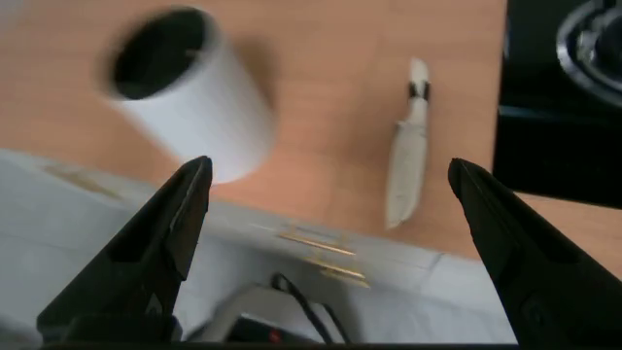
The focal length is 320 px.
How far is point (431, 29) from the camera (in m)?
0.57
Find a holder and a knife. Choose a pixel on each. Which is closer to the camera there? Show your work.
Holder: at (190, 92), depth: about 33.9 cm
Knife: at (408, 146), depth: about 45.9 cm
Depths: 33.9 < 45.9
Closer: holder
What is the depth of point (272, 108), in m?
0.56
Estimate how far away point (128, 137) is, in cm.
60.2
